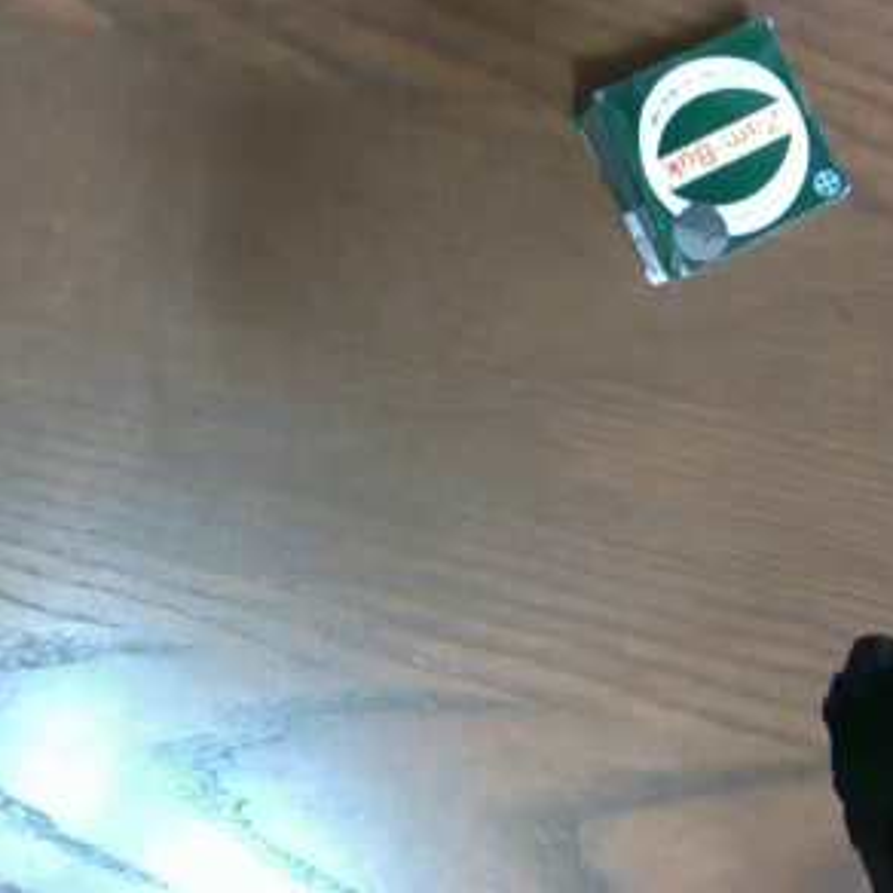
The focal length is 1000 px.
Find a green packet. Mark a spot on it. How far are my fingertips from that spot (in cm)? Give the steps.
Where the fingertips would meet: at (338, 697), depth ~ 9.5 cm
Green packet: at (701, 133), depth ~ 30.6 cm
Forward = object depth - fingertip depth = 30.6 - 9.5 = 21.1 cm
Right of the fingertips ~ 11.0 cm
Down from the fingertips ~ -9.9 cm
Distance = sqrt(forward**2 + right**2 + down**2) = sqrt(21.1**2 + 11.0**2 + (-9.9)**2) = 25.8 cm
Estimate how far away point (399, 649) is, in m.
0.310
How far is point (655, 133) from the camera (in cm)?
30.4
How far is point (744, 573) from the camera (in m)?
0.324
